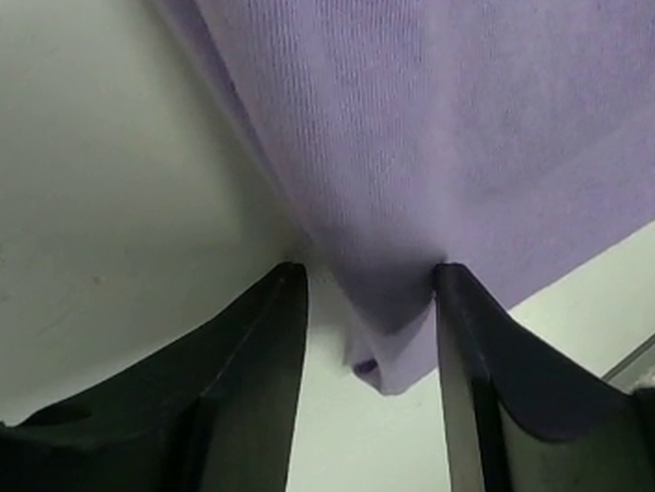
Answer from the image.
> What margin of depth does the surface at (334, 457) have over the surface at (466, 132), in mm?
76 millimetres
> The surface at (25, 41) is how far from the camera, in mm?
96 millimetres
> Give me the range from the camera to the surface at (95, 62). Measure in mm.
103 millimetres
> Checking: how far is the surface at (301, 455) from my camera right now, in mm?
199 millimetres
